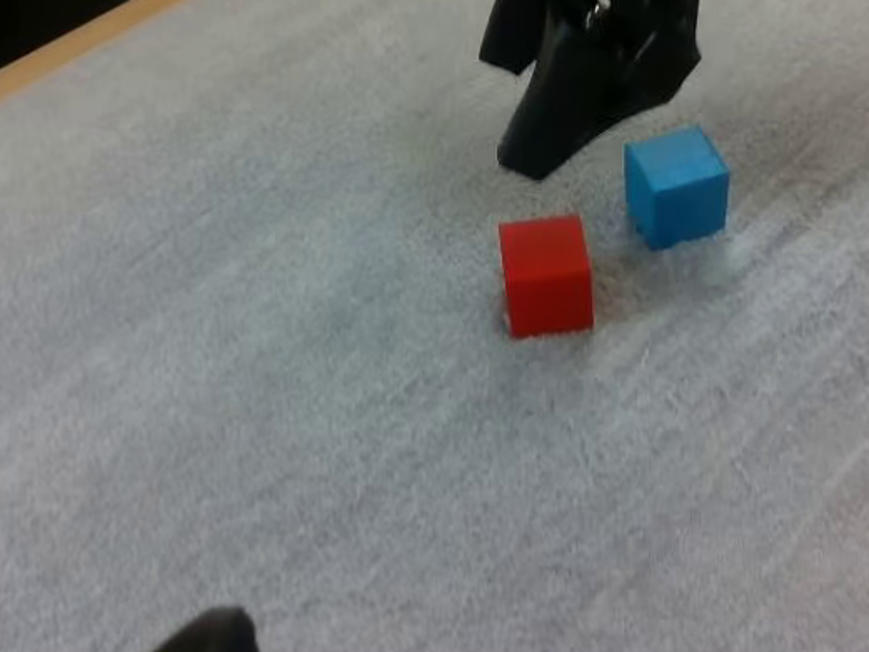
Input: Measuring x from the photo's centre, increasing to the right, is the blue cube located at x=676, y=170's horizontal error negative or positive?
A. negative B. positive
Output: B.
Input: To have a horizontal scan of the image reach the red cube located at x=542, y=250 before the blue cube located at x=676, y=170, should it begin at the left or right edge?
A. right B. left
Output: B.
